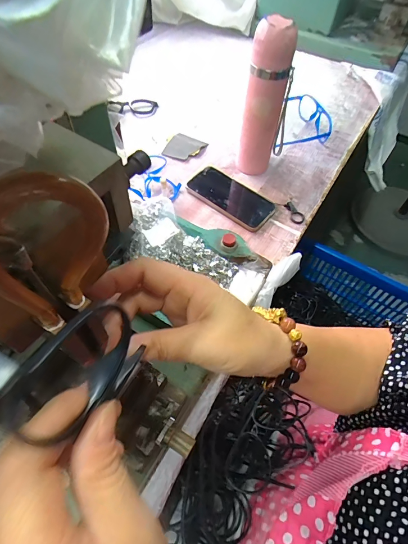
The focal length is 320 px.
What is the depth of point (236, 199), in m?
0.573
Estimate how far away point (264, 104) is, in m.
0.503
